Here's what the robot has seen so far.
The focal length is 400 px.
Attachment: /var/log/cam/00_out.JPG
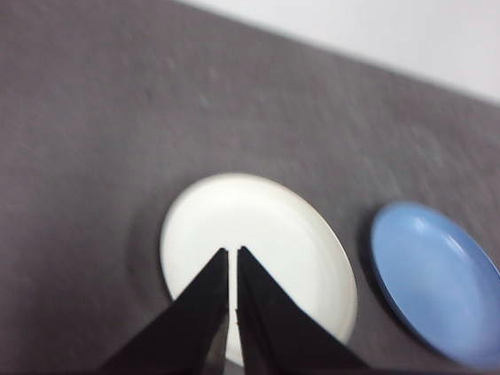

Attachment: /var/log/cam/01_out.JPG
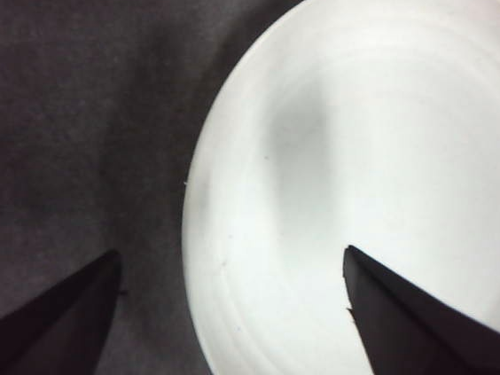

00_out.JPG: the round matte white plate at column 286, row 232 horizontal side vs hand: right
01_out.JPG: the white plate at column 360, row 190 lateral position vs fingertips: 56mm right
